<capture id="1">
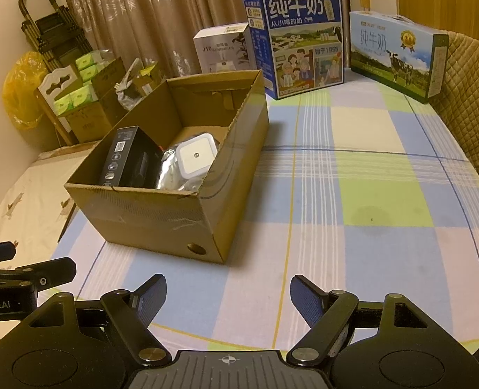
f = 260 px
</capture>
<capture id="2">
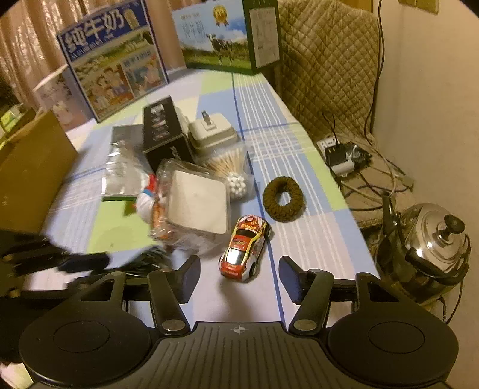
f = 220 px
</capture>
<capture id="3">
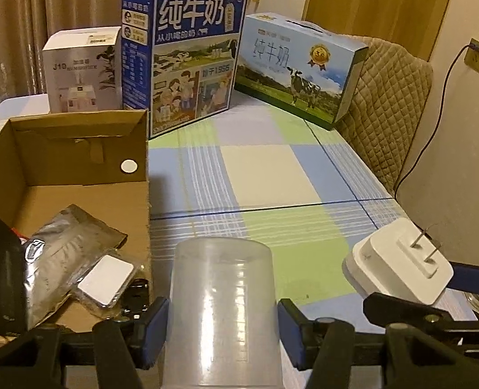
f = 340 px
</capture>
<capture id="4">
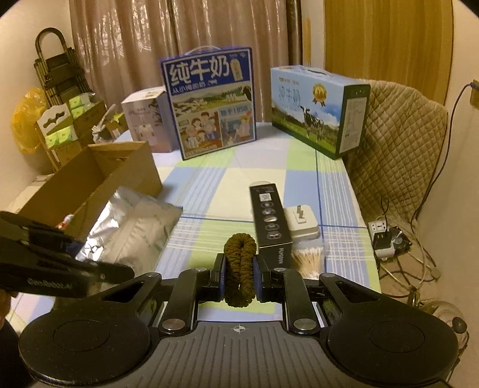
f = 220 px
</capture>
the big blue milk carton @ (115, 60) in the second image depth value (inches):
15.4
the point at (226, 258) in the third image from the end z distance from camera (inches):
7.3
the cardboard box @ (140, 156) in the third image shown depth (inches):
19.2
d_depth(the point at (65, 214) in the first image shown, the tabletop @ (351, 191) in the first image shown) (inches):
20.3
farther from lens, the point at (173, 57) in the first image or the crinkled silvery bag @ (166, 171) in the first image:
point at (173, 57) in the first image
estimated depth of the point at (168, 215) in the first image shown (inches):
10.8
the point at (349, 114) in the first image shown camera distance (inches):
21.2
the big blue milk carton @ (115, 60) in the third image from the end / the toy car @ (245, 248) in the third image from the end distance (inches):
20.9
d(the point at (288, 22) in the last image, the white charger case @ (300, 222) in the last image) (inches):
53.4
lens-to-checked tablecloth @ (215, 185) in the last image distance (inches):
20.0
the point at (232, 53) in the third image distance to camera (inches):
25.5
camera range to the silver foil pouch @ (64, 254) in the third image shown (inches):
13.4
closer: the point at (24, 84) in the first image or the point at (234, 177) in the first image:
point at (234, 177) in the first image
